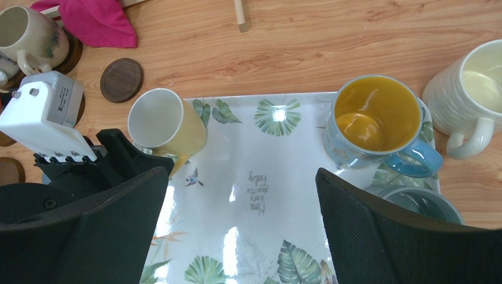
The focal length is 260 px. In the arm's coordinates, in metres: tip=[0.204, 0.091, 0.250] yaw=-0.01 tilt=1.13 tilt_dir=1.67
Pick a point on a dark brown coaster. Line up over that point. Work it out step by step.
Dark brown coaster: at (121, 84)
Where the gripper would land: (281, 193)
Gap right in the picture ~ -0.292 m
Gap up in the picture ~ 0.202 m
Picture right, in the arm's axes = (cos(yaw), sin(yaw)) = (cos(-0.01), sin(-0.01)) = (1.000, -0.010)
Picture up, in the arm's axes = (-sin(yaw), cos(yaw)) = (0.010, 1.000)
Move = gap right * picture right + gap up * picture up = -0.292 * (1.000, -0.010) + 0.202 * (0.010, 1.000) = (-0.290, 0.205) m
New position = tip + move = (0.204, 0.091) + (-0.290, 0.205) = (-0.086, 0.296) m
Distance to move = sqrt((-0.290)**2 + 0.205**2) = 0.355 m
Already lined up (within 0.02 m)? 0.355 >= 0.02, so no
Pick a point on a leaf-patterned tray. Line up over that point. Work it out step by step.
Leaf-patterned tray: at (241, 234)
Where the gripper would land: (281, 193)
Gap right in the picture ~ -0.060 m
Gap up in the picture ~ -0.057 m
Picture right, in the arm's axes = (cos(yaw), sin(yaw)) = (cos(-0.01), sin(-0.01)) = (1.000, -0.010)
Picture up, in the arm's axes = (-sin(yaw), cos(yaw)) = (0.010, 1.000)
Move = gap right * picture right + gap up * picture up = -0.060 * (1.000, -0.010) + (-0.057) * (0.010, 1.000) = (-0.061, -0.056) m
New position = tip + move = (0.204, 0.091) + (-0.061, -0.056) = (0.143, 0.035) m
Distance to move = sqrt((-0.061)**2 + (-0.056)**2) = 0.083 m
Already lined up (within 0.02 m)? 0.083 >= 0.02, so no
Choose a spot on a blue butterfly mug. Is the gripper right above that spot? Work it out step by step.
Blue butterfly mug: at (375, 119)
Where the gripper would land: (281, 193)
Gap right in the picture ~ 0.133 m
Gap up in the picture ~ 0.097 m
Picture right, in the arm's axes = (cos(yaw), sin(yaw)) = (cos(-0.01), sin(-0.01)) = (1.000, -0.010)
Picture up, in the arm's axes = (-sin(yaw), cos(yaw)) = (0.010, 1.000)
Move = gap right * picture right + gap up * picture up = 0.133 * (1.000, -0.010) + 0.097 * (0.010, 1.000) = (0.134, 0.096) m
New position = tip + move = (0.204, 0.091) + (0.134, 0.096) = (0.338, 0.187) m
Distance to move = sqrt(0.134**2 + 0.096**2) = 0.165 m
Lined up (within 0.02 m)? 0.165 >= 0.02, so no
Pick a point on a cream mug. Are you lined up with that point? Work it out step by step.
Cream mug: at (462, 93)
Where the gripper would land: (281, 193)
Gap right in the picture ~ 0.209 m
Gap up in the picture ~ 0.101 m
Picture right, in the arm's axes = (cos(yaw), sin(yaw)) = (cos(-0.01), sin(-0.01)) = (1.000, -0.010)
Picture up, in the arm's axes = (-sin(yaw), cos(yaw)) = (0.010, 1.000)
Move = gap right * picture right + gap up * picture up = 0.209 * (1.000, -0.010) + 0.101 * (0.010, 1.000) = (0.210, 0.099) m
New position = tip + move = (0.204, 0.091) + (0.210, 0.099) = (0.414, 0.190) m
Distance to move = sqrt(0.210**2 + 0.099**2) = 0.232 m
Lined up (within 0.02 m)? 0.232 >= 0.02, so no
